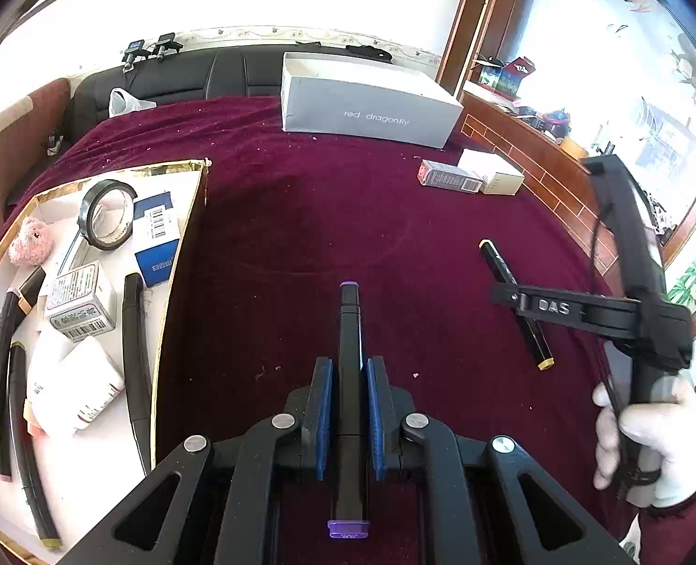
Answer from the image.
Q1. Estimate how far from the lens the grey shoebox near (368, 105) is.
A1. 0.365 m

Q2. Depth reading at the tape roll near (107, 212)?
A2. 0.179 m

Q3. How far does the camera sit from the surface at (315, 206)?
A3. 0.265 m

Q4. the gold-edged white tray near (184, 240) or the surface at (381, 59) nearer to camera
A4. the gold-edged white tray near (184, 240)

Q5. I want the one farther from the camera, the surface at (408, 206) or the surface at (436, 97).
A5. the surface at (436, 97)

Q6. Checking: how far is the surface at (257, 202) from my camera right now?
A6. 0.253 m

